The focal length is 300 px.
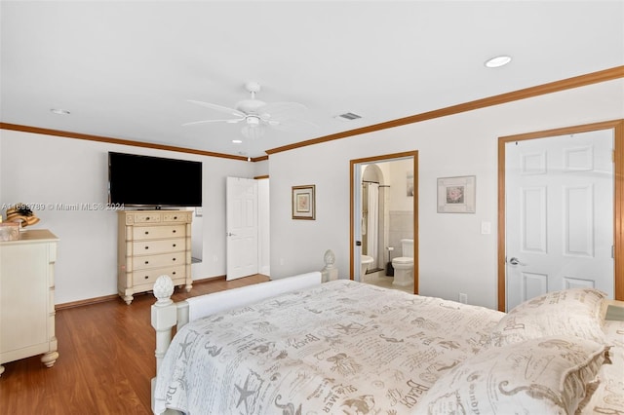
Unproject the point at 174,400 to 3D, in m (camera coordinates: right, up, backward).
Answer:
(-0.77, -1.08, -1.66)

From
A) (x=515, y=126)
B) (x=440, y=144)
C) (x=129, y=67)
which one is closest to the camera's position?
(x=129, y=67)

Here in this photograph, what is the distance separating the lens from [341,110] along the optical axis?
322 cm

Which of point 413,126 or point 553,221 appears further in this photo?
point 413,126

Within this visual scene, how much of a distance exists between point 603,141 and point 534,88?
2.20 feet

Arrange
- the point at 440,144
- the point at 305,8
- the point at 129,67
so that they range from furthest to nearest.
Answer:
the point at 440,144, the point at 129,67, the point at 305,8

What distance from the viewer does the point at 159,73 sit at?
7.59 feet

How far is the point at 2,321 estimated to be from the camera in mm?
2434

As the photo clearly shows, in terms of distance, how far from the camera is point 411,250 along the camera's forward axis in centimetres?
519

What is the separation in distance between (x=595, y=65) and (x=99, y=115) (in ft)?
15.3

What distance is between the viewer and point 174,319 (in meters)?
1.89

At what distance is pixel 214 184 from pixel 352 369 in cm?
502

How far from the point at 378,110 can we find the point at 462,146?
37.1 inches

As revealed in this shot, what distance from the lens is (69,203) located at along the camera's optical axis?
13.9 feet

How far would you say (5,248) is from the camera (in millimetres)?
2439

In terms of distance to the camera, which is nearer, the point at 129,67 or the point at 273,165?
the point at 129,67

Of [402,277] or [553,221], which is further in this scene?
[402,277]

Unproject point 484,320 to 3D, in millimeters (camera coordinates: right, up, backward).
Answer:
(1053, -695, -1825)

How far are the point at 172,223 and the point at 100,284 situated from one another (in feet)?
4.39

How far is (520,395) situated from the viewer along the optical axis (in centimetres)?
70

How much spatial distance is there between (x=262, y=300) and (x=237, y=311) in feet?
0.99

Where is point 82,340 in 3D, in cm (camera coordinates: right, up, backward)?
(-245, -142, -318)

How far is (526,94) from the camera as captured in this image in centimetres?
263
